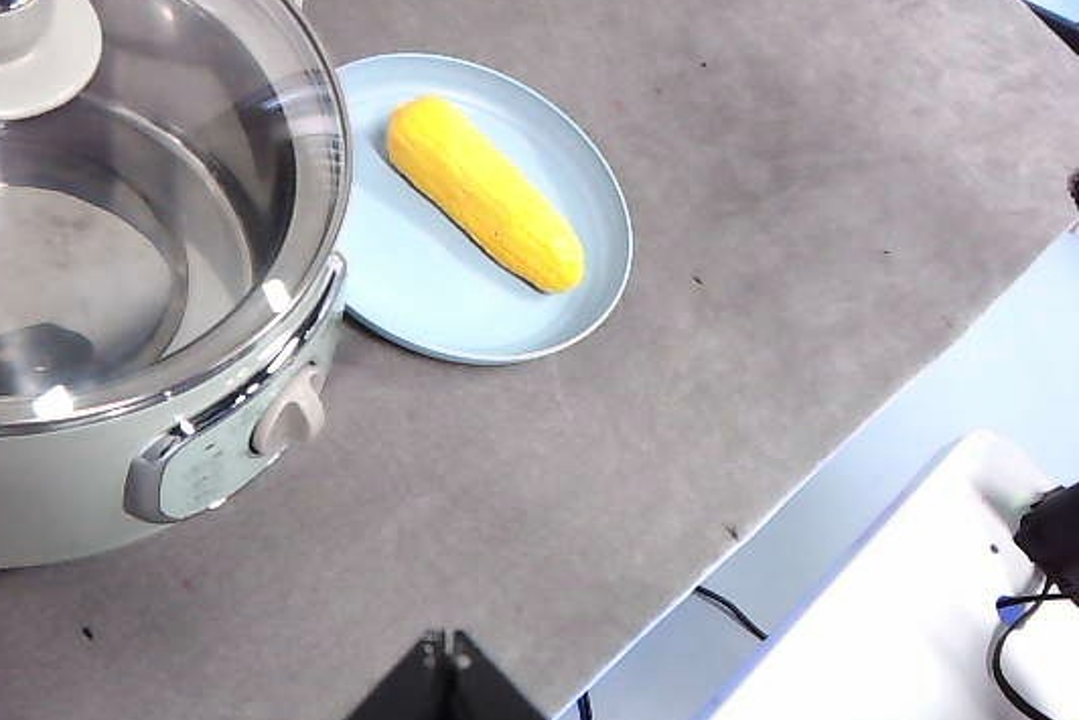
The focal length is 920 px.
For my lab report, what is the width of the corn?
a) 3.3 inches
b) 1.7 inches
b)

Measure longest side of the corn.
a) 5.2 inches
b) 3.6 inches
a)

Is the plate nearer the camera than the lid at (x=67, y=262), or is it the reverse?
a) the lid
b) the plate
a)

